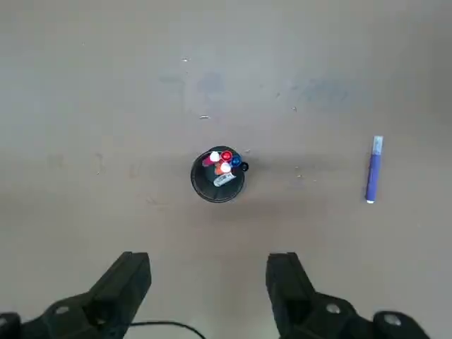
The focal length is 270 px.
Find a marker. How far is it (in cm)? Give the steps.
Pixel: (374, 169)
Endpoints: (370, 203), (378, 135)
Apparent span = √((378 − 370)² + (203 − 135)²) = 68 px
True span ≈ 13.4 cm
Depth = focal length × true span / apparent span = 270 × 13.4 / 68 = 53.2 cm
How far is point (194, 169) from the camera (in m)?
0.457
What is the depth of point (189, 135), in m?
0.539
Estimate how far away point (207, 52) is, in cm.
50.6
